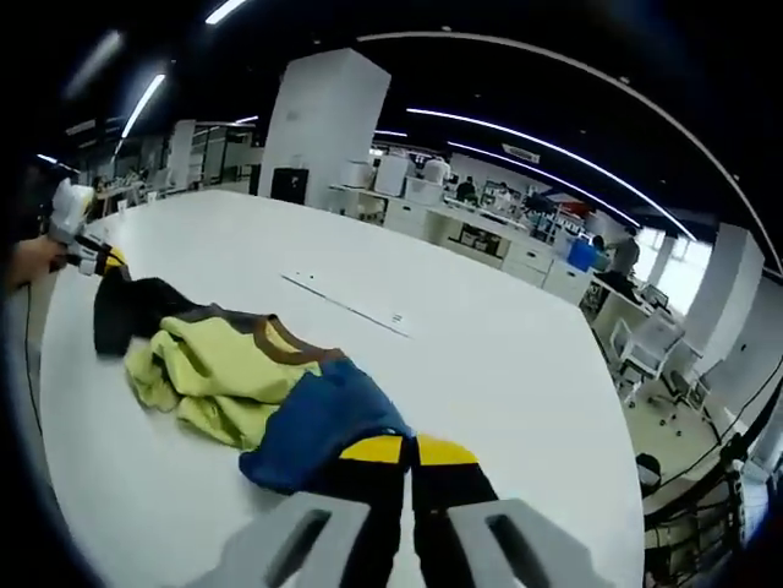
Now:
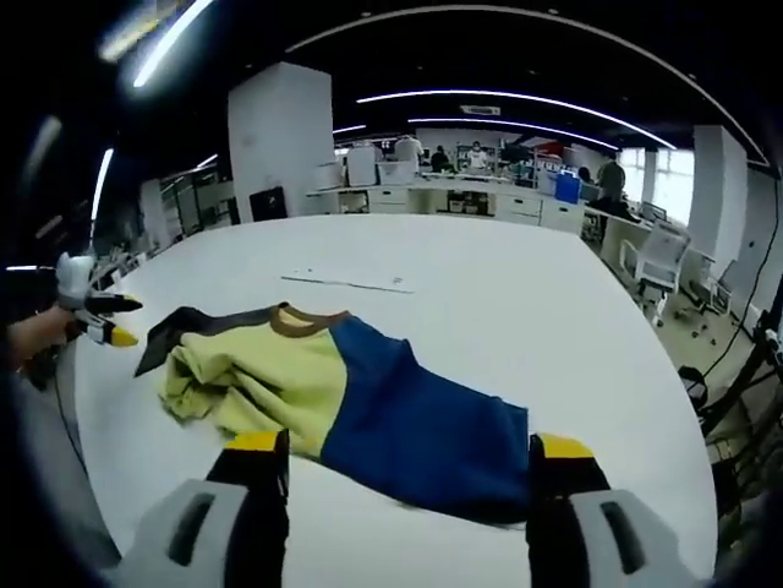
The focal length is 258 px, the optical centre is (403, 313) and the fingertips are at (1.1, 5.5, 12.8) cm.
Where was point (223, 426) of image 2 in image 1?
[185, 433]
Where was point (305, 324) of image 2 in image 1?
[292, 349]
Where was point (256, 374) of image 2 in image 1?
[229, 388]
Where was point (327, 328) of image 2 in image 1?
[315, 362]
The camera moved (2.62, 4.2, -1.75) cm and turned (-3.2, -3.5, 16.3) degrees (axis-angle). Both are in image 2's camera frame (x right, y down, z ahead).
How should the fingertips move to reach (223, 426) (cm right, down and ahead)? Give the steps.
Match in image 1: (185, 433)
Lens distortion: too large to triangulate
Estimated depth ≈ 19.4 cm
Right of the camera ≈ -18.2 cm
Down from the camera ≈ 11.4 cm
From the fingertips = (right, down, depth) - fingertips = (-18.2, 11.4, 19.4) - (1.1, 5.5, 12.8) = (-19.3, 5.9, 6.6) cm
Between the fingers? no
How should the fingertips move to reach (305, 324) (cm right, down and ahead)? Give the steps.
Match in image 1: (292, 349)
Lens distortion: too large to triangulate
Estimated depth ≈ 34.7 cm
Right of the camera ≈ -14.0 cm
Down from the camera ≈ 1.5 cm
From the fingertips = (right, down, depth) - fingertips = (-14.0, 1.5, 34.7) - (1.1, 5.5, 12.8) = (-15.1, -4.0, 21.9) cm
Between the fingers? no
